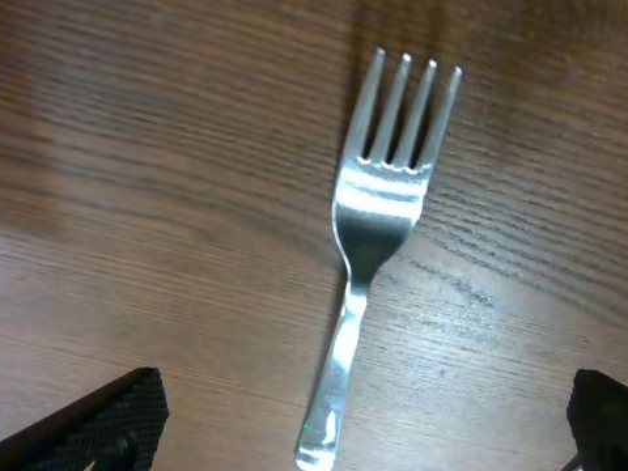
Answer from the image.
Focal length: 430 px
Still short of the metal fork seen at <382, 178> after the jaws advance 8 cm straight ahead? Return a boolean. false
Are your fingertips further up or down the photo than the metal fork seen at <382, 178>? down
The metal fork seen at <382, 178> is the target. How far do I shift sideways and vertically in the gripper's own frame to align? right 0.6 cm; up 3.4 cm
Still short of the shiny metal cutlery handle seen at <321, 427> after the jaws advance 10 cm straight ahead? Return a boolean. false
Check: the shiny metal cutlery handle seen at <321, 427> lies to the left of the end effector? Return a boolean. true
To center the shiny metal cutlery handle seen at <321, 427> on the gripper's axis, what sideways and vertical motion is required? left 1.8 cm; down 8.3 cm
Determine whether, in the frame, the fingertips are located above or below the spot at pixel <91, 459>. above
